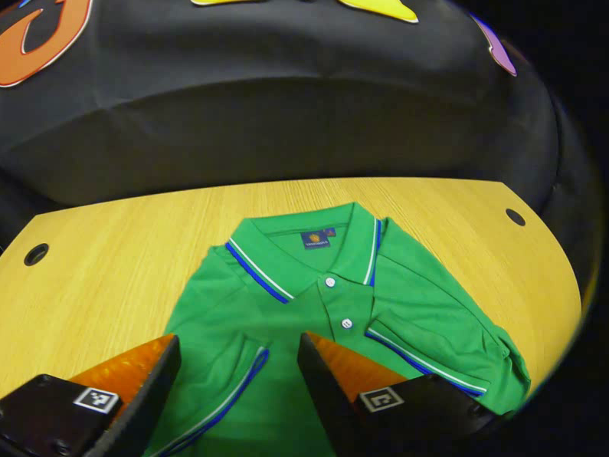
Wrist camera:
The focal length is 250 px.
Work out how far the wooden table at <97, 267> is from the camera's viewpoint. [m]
~0.193 m
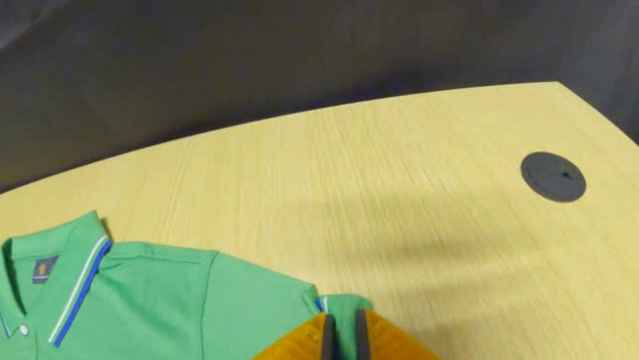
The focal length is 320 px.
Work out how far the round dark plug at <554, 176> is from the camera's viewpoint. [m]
~0.195 m
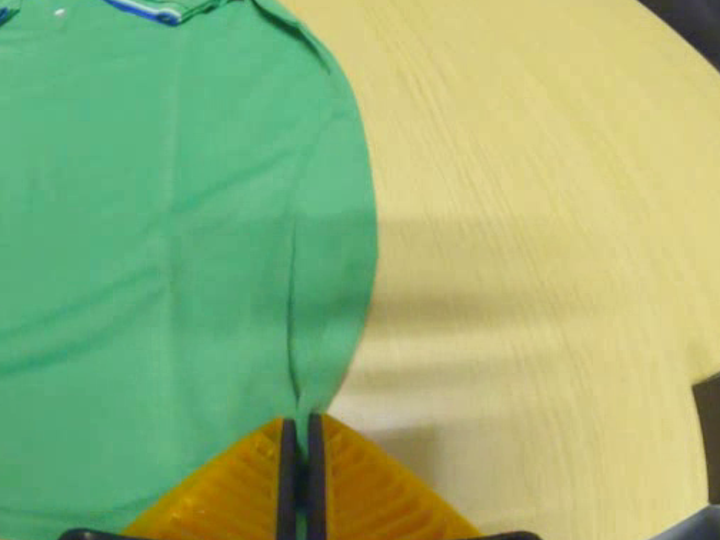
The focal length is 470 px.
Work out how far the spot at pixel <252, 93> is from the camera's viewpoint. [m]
~0.231 m
